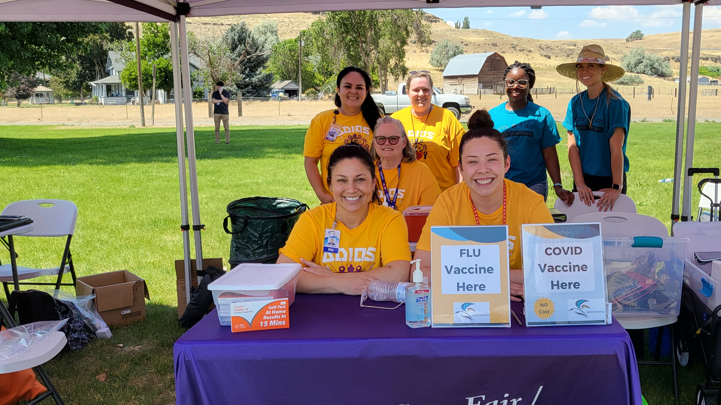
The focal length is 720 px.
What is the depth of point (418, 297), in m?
1.978
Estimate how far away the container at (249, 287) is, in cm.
214.0
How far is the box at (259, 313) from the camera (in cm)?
200.5
